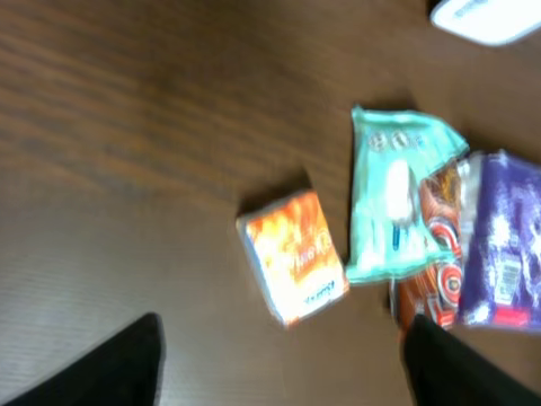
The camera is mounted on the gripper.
If the photo is flipped horizontally, on which side of the orange Kleenex pack at 284,230 would the teal wipes pack at 409,142 appear: right or left? -> left
In a photo editor, should I drag the orange Kleenex pack at 284,230 left or right to bring it horizontally closer to the teal wipes pack at 409,142? -> right
